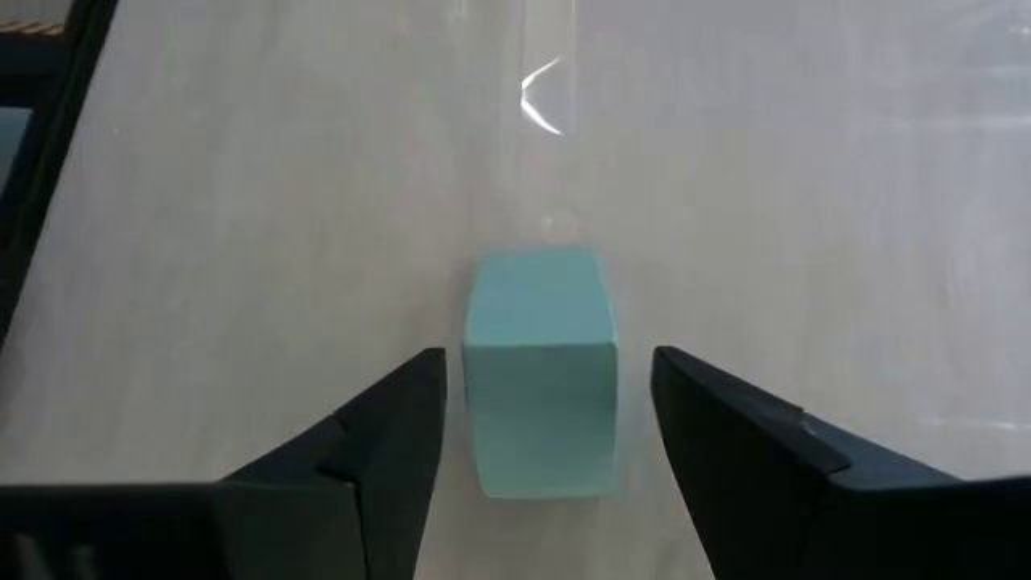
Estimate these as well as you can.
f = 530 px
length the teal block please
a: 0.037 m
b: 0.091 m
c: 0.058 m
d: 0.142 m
c
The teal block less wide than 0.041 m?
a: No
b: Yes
b
